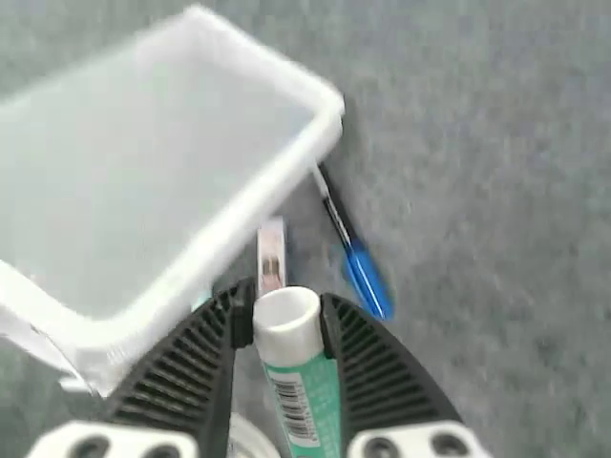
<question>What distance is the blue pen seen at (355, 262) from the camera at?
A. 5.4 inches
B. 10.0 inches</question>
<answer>B.</answer>
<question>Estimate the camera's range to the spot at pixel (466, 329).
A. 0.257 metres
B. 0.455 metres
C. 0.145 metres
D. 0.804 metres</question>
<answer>A.</answer>
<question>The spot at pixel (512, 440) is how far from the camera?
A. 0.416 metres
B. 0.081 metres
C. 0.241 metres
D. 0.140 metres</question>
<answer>C.</answer>
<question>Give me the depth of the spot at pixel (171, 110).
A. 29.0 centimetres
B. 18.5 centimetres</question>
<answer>A.</answer>
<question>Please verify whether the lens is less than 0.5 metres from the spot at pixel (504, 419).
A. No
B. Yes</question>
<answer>B.</answer>
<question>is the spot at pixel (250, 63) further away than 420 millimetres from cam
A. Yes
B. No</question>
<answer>B.</answer>
